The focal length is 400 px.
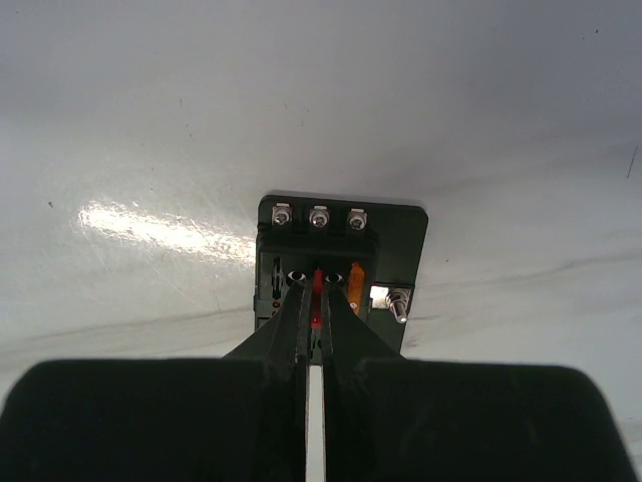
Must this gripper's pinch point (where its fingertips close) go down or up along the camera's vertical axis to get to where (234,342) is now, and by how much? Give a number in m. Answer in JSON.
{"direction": "down", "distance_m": 0.031}

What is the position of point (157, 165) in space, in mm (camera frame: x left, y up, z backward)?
(66, 31, -157)

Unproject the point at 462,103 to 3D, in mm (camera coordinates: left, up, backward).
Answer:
(-53, 53, -148)

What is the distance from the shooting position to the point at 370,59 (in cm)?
14.1

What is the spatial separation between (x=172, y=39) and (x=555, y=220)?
0.169m

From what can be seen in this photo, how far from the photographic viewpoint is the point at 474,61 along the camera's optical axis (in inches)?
5.59

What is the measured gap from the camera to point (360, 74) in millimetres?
143

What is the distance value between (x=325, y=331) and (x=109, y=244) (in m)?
0.122

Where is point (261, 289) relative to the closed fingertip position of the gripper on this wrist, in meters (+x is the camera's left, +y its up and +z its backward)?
(0.021, -0.002, -0.021)

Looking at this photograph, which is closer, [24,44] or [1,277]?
[24,44]

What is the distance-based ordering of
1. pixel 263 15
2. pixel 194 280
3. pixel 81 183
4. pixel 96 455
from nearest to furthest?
pixel 96 455 < pixel 263 15 < pixel 81 183 < pixel 194 280

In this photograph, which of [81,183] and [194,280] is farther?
[194,280]

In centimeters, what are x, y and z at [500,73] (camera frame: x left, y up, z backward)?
(-6.5, 6.2, -14.4)

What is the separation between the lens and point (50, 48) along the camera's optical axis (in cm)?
13.9

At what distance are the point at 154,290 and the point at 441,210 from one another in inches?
5.28

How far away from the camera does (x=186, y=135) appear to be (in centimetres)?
15.2

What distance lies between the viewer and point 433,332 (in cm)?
19.4

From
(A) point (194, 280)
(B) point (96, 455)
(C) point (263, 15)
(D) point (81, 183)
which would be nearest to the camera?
(B) point (96, 455)

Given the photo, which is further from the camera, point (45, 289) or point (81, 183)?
point (45, 289)

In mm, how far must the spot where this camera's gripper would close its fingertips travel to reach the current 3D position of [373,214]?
42

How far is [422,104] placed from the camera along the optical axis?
14.8 cm

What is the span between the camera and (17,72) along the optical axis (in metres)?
0.142

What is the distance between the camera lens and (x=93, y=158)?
0.155 meters

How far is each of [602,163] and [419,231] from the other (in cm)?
7.8

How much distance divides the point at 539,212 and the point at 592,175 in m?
0.025

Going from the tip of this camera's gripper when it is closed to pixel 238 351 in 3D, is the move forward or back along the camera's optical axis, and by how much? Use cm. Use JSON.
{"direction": "back", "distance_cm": 6.7}
